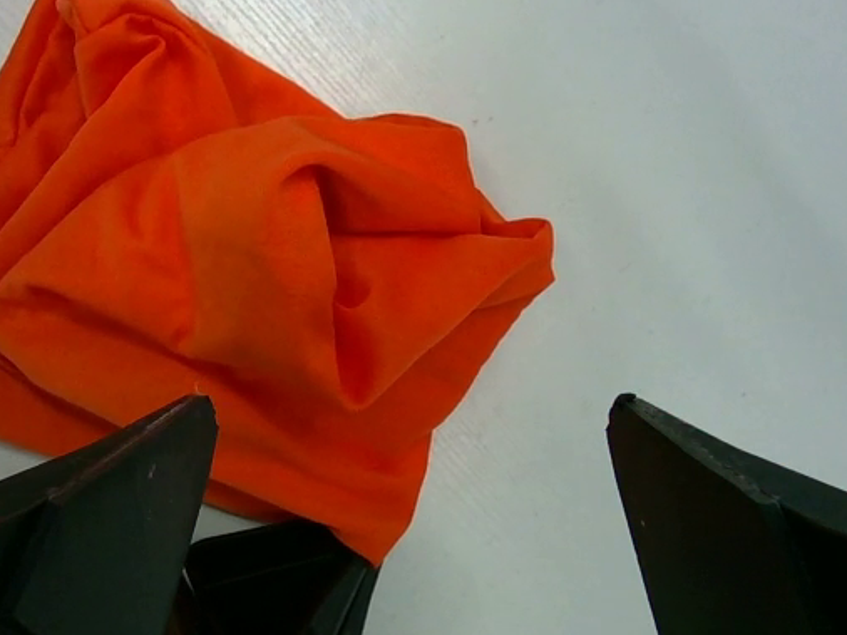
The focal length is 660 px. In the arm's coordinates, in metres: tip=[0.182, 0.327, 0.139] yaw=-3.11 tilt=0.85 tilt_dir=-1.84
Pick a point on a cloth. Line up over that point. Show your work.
Cloth: pixel (154, 225)
Where the gripper would land: (341, 371)
Error right in the picture ~ -0.058 m
Error up in the picture ~ 0.048 m
Picture right, in the arm's axes = (cos(yaw), sin(yaw)) = (cos(-3.11), sin(-3.11)) = (-1.000, -0.032)
Picture up, in the arm's axes = (-sin(yaw), cos(yaw)) = (0.032, -1.000)
Move = error right * picture right + error up * picture up = -0.058 * (-1.000, -0.032) + 0.048 * (0.032, -1.000) = (0.060, -0.046) m
Goal = tip + move = (0.182, 0.327) + (0.060, -0.046) = (0.242, 0.281) m
Length of the move = sqrt(0.060**2 + (-0.046)**2) = 0.076 m
Lined up to begin with (within 0.02 m)? 0.076 >= 0.02, so no
